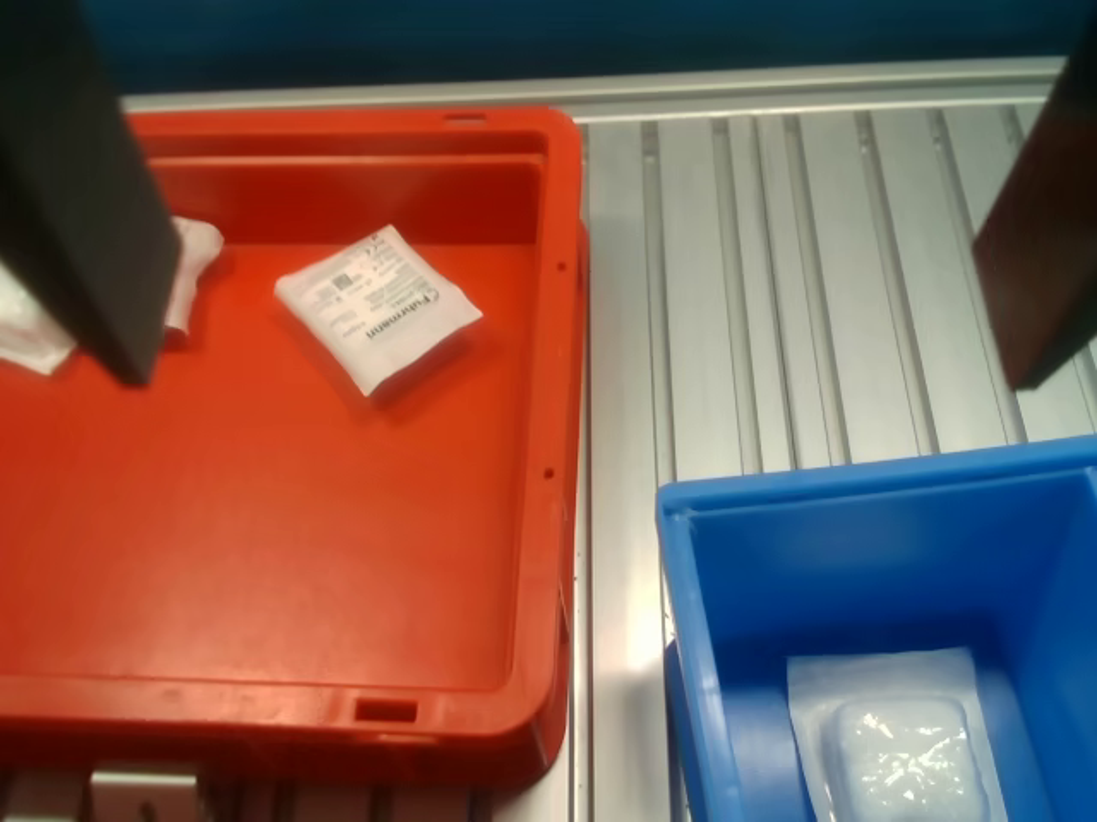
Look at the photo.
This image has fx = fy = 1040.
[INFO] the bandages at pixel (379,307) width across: 6.6 cm
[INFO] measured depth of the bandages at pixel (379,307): 51.3 cm
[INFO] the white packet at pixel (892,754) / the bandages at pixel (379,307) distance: 30.1 cm
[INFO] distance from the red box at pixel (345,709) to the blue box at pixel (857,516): 18.5 cm
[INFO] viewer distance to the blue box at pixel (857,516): 35.1 cm
